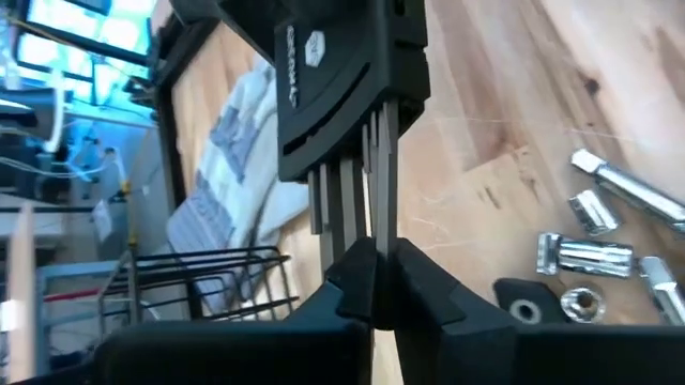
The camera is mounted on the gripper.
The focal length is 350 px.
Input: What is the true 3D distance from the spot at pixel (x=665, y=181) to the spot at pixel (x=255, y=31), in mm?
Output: 195 millimeters
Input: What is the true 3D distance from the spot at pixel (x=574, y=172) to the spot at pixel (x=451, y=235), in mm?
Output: 77 millimeters
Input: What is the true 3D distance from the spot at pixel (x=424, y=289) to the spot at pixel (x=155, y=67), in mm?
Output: 592 millimeters
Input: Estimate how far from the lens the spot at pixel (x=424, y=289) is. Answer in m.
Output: 0.071 meters
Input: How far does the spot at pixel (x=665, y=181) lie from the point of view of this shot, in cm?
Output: 15.3 centimeters
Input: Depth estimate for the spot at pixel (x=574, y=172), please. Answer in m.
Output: 0.179 meters
